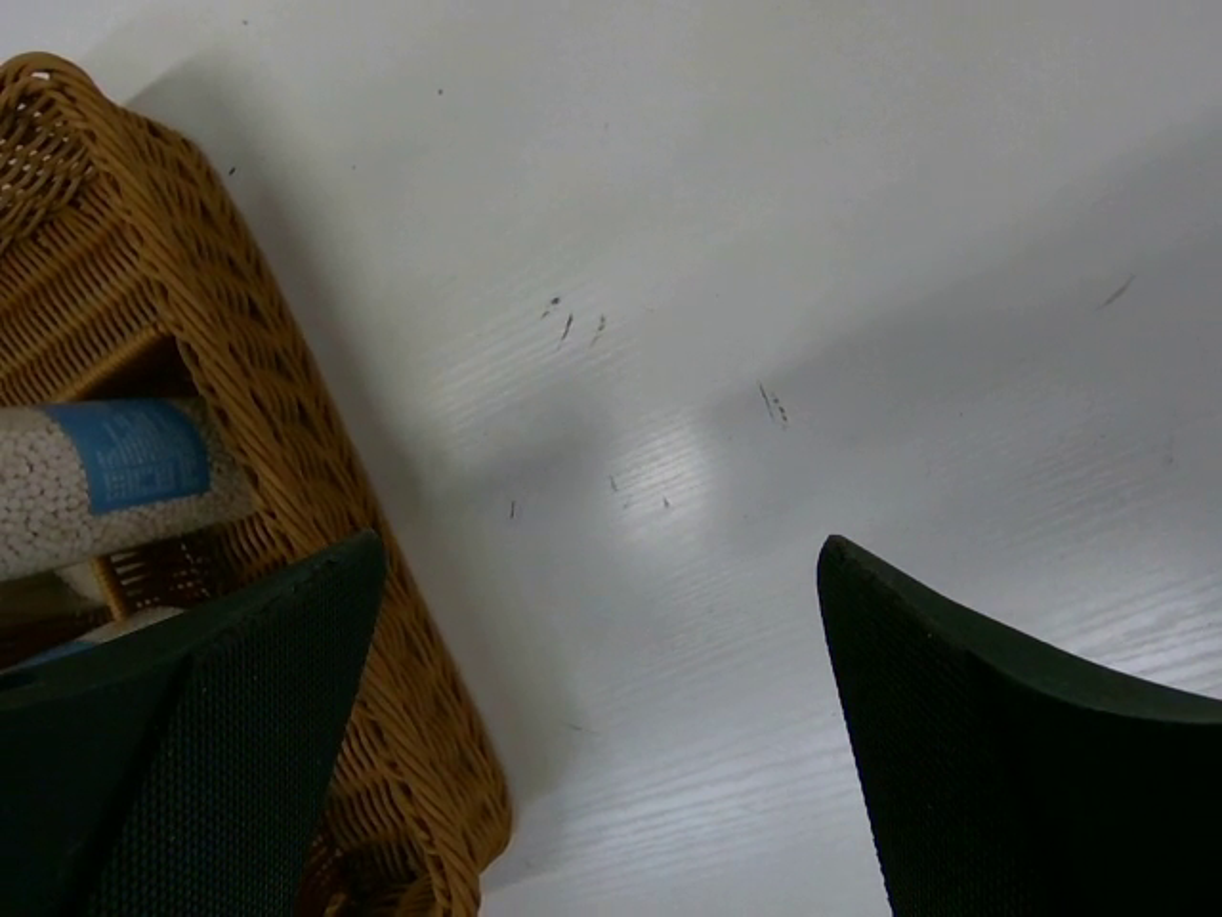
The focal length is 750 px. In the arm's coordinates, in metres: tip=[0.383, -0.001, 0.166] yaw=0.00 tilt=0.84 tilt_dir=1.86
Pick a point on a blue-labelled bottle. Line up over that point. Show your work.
Blue-labelled bottle: pixel (117, 478)
Where the gripper would land: (731, 476)
Offset right in the picture ~ -0.201 m
Offset up in the picture ~ 0.001 m
Picture right, in the arm's axes = (cos(yaw), sin(yaw)) = (cos(0.00), sin(0.00)) = (1.000, 0.000)
Picture up, in the arm's axes = (-sin(yaw), cos(yaw)) = (0.000, 1.000)
Move = offset right * picture right + offset up * picture up = -0.201 * (1.000, 0.000) + 0.001 * (0.000, 1.000) = (-0.201, 0.001) m
Goal = tip + move = (0.383, -0.001) + (-0.201, 0.001) = (0.182, 0.000) m
Distance to move = sqrt((-0.201)**2 + 0.001**2) = 0.201 m
Lined up before moving (within 0.02 m)? 0.201 >= 0.02, so no
